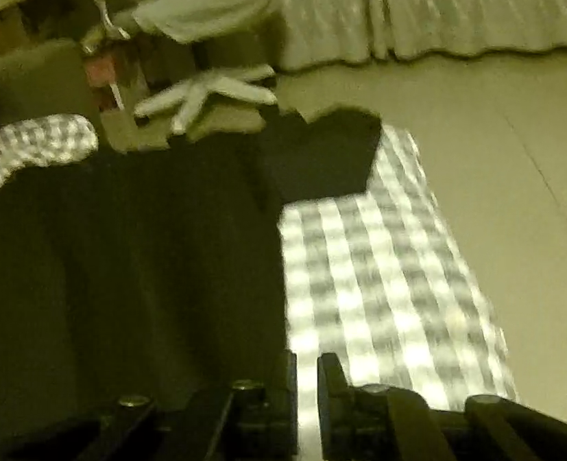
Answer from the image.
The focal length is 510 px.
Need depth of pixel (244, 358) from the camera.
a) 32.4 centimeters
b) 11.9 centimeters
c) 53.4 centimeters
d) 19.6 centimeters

a)

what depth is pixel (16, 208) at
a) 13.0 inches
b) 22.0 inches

b)

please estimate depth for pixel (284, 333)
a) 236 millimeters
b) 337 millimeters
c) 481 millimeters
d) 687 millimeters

b)

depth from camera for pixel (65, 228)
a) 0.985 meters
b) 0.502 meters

b)

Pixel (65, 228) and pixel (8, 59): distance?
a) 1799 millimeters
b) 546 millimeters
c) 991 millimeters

b)

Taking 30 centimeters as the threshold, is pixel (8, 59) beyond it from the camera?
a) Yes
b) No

a)

